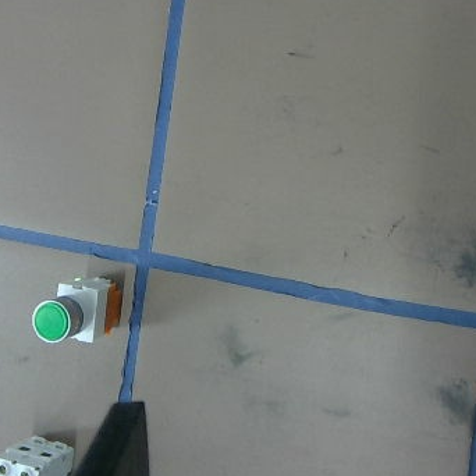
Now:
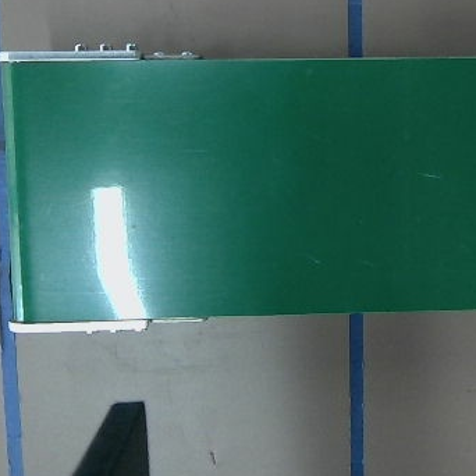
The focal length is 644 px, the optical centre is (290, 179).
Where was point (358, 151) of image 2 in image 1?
out of view
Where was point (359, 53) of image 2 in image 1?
out of view
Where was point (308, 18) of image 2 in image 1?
out of view
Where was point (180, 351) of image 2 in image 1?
out of view
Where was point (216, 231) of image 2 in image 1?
out of view
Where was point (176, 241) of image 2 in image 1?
out of view
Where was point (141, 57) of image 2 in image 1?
out of view
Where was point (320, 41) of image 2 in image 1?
out of view
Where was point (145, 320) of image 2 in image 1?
out of view
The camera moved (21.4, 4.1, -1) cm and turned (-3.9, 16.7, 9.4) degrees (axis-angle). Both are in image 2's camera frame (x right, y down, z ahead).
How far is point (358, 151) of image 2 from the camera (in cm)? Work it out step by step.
In image 1: out of view, so can't triangulate
Estimated depth ≈ 38.1 cm
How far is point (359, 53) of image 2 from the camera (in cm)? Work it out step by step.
In image 1: out of view, so can't triangulate
Estimated depth ≈ 44.0 cm
